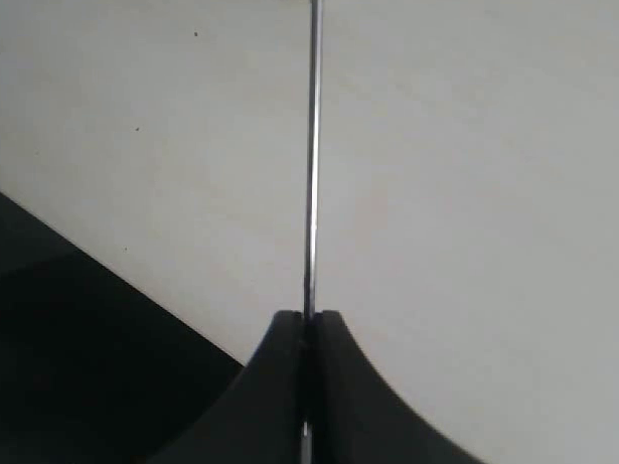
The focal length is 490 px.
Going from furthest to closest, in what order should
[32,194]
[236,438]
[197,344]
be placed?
[32,194] → [197,344] → [236,438]

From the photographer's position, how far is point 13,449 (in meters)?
0.315

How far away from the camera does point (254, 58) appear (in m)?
0.334

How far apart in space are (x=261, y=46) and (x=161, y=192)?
4.72 inches

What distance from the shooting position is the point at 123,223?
0.330 m

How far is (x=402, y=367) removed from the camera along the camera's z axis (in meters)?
0.296

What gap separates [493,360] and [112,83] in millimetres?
307

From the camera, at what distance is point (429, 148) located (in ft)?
1.023

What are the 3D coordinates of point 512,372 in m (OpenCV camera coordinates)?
(0.115, 0.080, 0.289)

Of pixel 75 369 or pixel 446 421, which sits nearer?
pixel 446 421

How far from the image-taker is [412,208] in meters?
0.308

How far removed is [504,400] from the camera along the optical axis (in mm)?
288

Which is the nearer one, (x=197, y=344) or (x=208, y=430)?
(x=208, y=430)

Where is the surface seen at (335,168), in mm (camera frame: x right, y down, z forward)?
(17, -41, 316)

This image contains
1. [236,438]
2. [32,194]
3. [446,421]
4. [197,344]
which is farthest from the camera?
[32,194]

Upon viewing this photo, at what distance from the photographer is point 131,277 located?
32.4cm

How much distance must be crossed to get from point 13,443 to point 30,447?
1.2 centimetres

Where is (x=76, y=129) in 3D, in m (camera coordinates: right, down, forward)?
(-0.162, -0.071, 0.343)

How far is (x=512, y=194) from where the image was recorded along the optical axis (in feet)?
0.991

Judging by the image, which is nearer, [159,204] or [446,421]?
[446,421]

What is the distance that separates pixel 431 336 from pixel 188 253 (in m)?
0.159

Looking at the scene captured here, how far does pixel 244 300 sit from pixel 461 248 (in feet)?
0.450

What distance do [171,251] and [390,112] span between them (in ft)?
0.550
